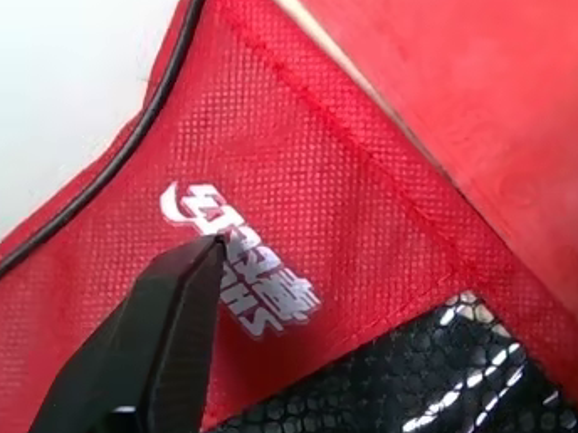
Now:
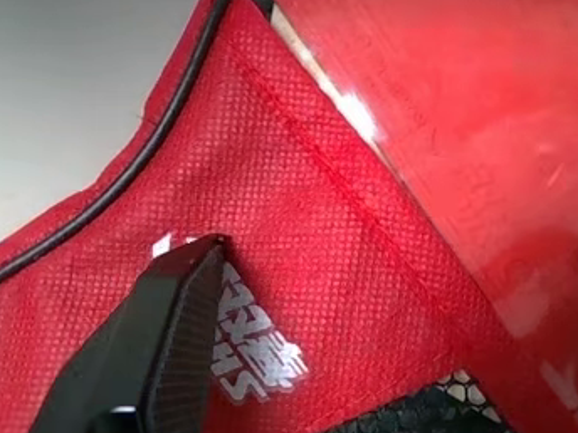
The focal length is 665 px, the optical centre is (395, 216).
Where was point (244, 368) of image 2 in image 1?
[260, 305]
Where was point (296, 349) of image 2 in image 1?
[307, 283]
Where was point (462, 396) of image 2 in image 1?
[471, 315]
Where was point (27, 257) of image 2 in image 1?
[62, 226]
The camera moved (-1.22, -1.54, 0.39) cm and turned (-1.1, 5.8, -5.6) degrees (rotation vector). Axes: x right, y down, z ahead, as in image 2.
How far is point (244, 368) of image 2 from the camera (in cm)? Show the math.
Match in image 1: (260, 305)
Lens distortion: small
With the camera's turn undone = (260, 305) rotated by (1.1, -5.8, 5.6) degrees = (181, 277)
Disparity in y = 277 - 368 = -91 px
Pixels from centre = 277 - 216 = 61 px
Depth = (focal length · move down - pixels from centre · move ahead) / disparity = (665 · (-1.54) - 61 · 0.39) / (-91) = (-1024.1 - 23.79) / (-91) = -1047.89 / (-91) = 11.5 cm
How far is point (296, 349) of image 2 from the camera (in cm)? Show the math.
Match in image 1: (307, 283)
Lens distortion: small
With the camera's turn undone = (307, 283) rotated by (1.1, -5.8, 5.6) degrees = (232, 259)
Disparity in y = 259 - 349 = -90 px
Pixels from centre = 259 - 216 = 43 px
Depth = (focal length · move down - pixels from centre · move ahead) / disparity = (665 · (-1.54) - 43 · 0.39) / (-90) = (-1024.1 - 16.77) / (-90) = -1040.87 / (-90) = 11.6 cm
